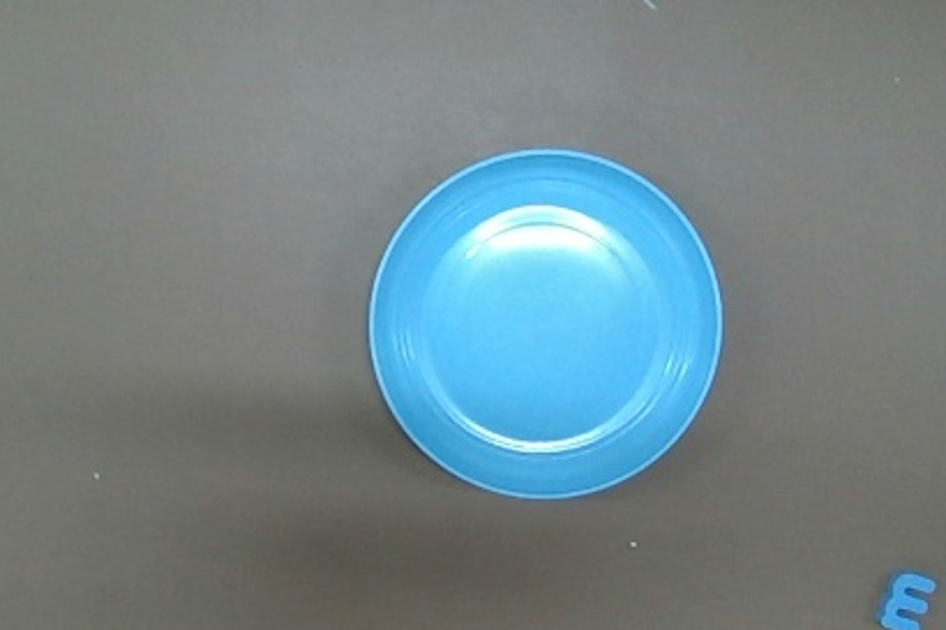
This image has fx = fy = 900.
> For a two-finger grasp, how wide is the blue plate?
19.8 cm
